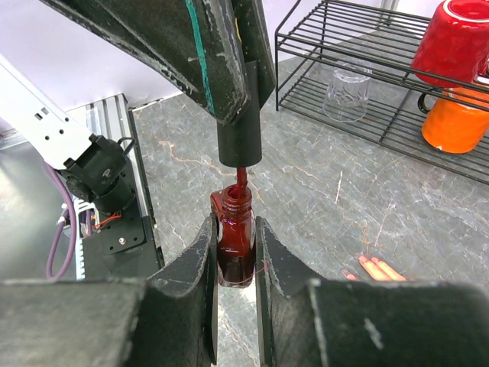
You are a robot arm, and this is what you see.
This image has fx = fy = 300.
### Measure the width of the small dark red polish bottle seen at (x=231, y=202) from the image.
1.5 cm

